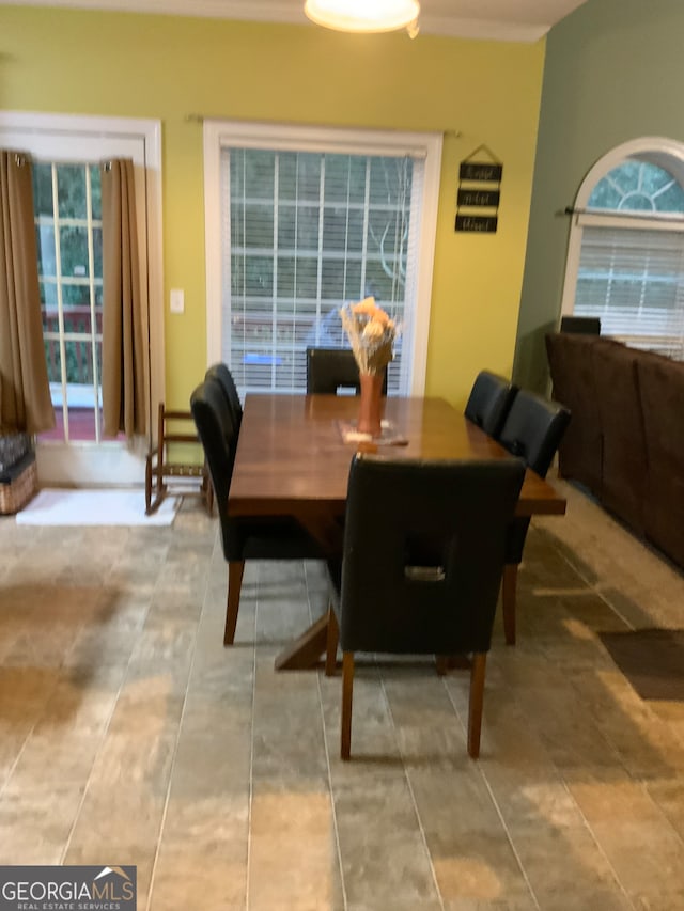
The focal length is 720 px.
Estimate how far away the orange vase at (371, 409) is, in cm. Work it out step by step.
Edges: (375, 373), (373, 438)
Actual size ≈ 24.6 cm
Size in the image = √((375 - 373)² + (438 - 373)²) = 65 px
Depth = focal length × actual size / size in the image = 720 × 24.6 / 65 = 272.5 cm
